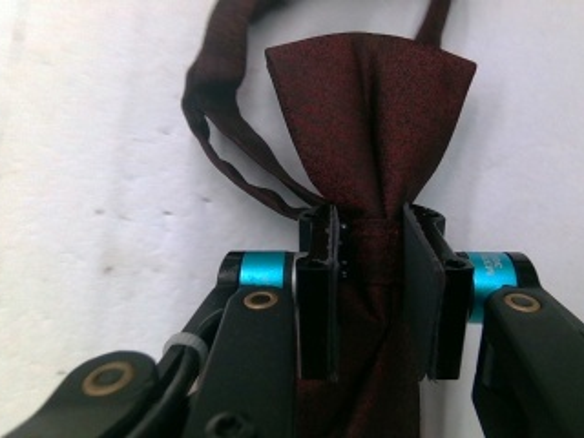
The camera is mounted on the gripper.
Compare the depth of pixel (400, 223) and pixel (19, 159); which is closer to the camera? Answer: pixel (400, 223)
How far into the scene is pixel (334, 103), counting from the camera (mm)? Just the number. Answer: 101
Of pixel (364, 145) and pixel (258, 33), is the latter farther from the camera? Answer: yep
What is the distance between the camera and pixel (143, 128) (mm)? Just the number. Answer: 143
